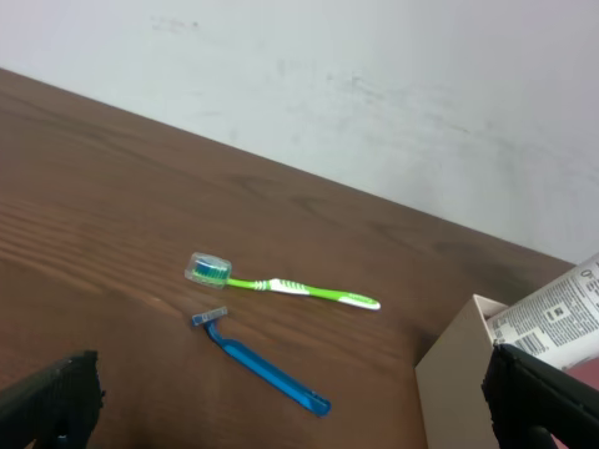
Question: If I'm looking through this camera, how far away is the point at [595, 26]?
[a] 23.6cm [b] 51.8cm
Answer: b

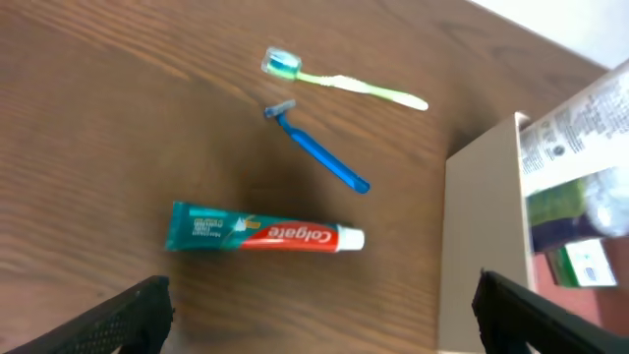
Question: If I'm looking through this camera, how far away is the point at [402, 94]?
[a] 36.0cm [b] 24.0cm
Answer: a

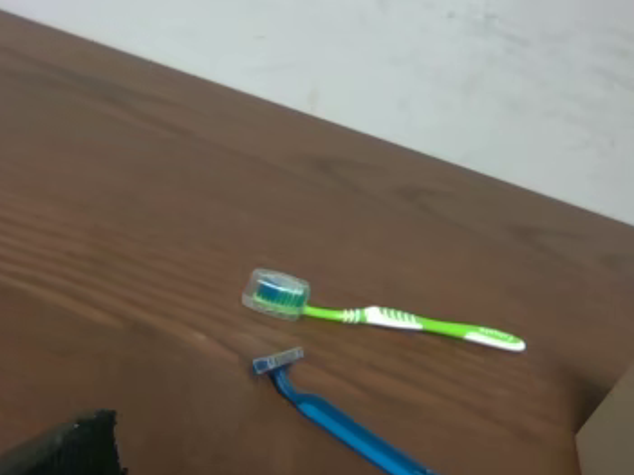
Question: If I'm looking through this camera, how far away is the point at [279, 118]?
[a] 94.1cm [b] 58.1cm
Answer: b

